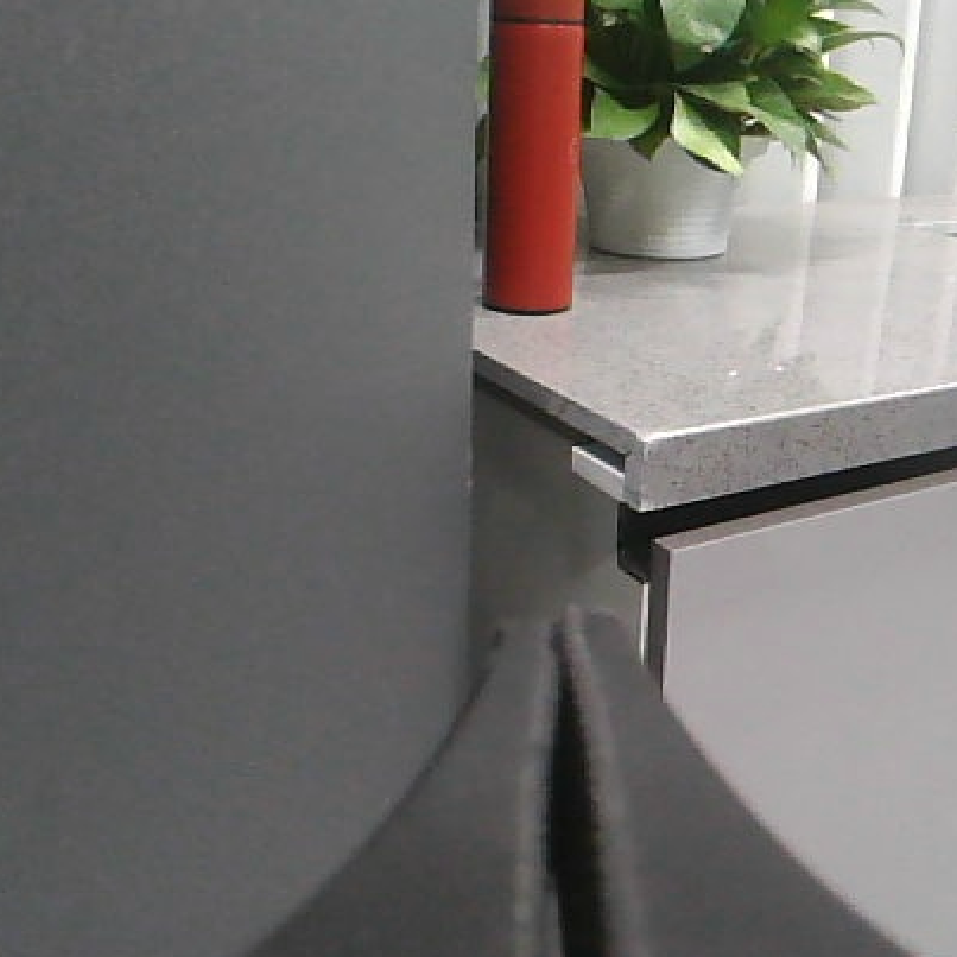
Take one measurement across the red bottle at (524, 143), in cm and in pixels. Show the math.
Actual size ~ 6.6 cm
Edges: (489, 142), (577, 145)
Size in the image = sqrt((577 - 489)**2 + (145 - 142)**2) = 88 px
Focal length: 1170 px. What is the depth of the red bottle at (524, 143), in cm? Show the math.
Depth = focal length * actual size / size in the image = 1170 * 6.6 / 88 = 87.8 cm
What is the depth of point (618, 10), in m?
1.01
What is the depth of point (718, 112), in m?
1.01
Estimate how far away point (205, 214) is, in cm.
40.5
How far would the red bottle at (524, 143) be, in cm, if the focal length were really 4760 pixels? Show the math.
Depth = focal length * actual size / size in the image = 4760 * 6.6 / 88 = 357.0 cm
